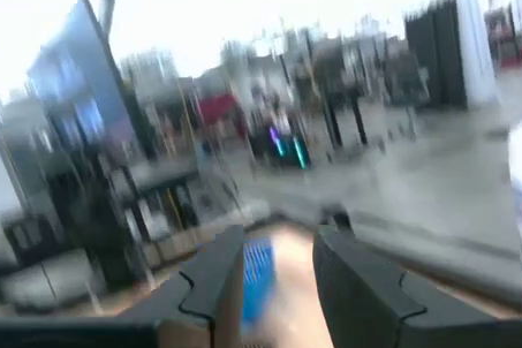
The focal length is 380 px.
From the end effector fingertips to the blue basket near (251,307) it is 43.6 centimetres.
